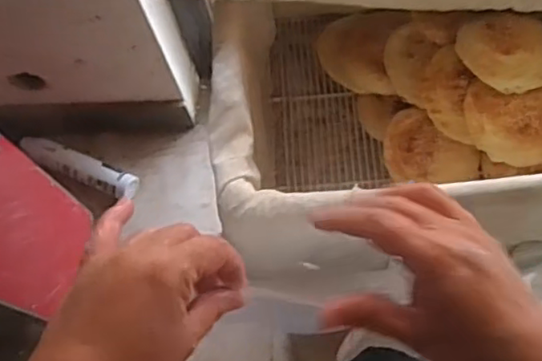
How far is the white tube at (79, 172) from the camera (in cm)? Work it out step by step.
Opposite edges: (20, 143), (135, 192)
Real size ~ 27.8 cm
Size in pixels = sqrt((135 - 20)**2 + (192 - 143)**2) = 125 px
Focal length ~ 610 px
Distance = focal length * real size / size in pixels = 610 * 27.8 / 125 = 135.7 cm
